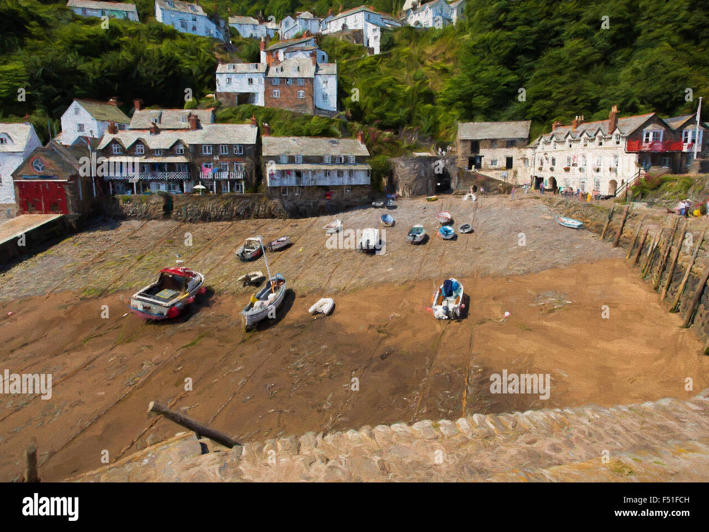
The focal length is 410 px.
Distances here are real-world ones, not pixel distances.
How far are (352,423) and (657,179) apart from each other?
35910 millimetres

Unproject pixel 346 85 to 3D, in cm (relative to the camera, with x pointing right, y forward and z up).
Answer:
(-123, 6563, 2848)

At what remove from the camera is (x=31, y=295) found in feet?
92.6

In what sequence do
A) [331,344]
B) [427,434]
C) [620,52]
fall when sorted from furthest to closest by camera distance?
[620,52], [331,344], [427,434]

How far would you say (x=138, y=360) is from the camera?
69.5 feet

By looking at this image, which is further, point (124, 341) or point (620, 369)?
point (124, 341)

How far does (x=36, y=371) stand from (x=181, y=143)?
28051 mm

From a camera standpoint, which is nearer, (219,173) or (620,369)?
(620,369)

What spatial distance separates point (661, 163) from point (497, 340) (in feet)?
101

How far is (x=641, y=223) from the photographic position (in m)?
28.3

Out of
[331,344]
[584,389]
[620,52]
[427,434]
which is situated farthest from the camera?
[620,52]

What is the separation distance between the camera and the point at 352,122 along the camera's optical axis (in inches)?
2362

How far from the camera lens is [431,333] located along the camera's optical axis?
864 inches

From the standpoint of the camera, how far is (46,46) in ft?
202

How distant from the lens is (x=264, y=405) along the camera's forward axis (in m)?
17.1

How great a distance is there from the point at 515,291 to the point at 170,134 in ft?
125

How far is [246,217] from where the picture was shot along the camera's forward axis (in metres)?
39.8

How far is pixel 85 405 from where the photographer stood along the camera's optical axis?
58.2 ft

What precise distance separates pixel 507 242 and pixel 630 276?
8.46 m

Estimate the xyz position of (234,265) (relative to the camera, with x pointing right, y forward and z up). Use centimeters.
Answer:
(-918, 3172, 6)

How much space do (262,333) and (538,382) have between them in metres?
14.2

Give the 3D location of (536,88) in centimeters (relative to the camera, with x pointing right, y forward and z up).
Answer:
(2422, 5495, 2359)

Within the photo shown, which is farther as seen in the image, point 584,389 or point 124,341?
point 124,341
